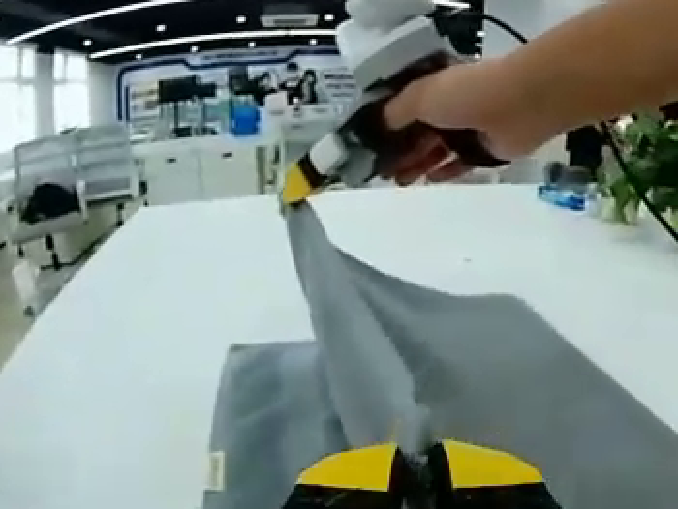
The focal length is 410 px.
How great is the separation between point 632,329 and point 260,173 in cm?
267.4

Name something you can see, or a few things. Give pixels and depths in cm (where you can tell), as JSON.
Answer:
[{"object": "grey towel", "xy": [566, 417], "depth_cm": 28.7}, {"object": "white worktop", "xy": [82, 386]}]

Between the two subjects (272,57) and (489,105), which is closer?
(489,105)

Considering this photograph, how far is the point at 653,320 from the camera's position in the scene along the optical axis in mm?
425

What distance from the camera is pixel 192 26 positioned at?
563.1 cm

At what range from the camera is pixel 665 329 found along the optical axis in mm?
399

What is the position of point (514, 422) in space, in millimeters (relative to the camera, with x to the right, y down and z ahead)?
(136, 139, 292)

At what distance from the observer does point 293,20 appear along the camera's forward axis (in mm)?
5545

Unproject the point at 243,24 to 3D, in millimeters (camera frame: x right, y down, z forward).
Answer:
(-1701, -3533, 5633)

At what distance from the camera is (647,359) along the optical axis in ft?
1.150

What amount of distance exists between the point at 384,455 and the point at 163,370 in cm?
35.0

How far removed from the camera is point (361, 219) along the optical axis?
34.40 inches

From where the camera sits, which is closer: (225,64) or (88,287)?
(88,287)

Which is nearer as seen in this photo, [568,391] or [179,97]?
[568,391]

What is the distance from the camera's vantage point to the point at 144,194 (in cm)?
272.2

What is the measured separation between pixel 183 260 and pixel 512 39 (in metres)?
3.747

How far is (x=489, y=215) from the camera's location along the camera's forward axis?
89.8 cm

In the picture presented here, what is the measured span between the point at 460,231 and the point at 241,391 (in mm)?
575
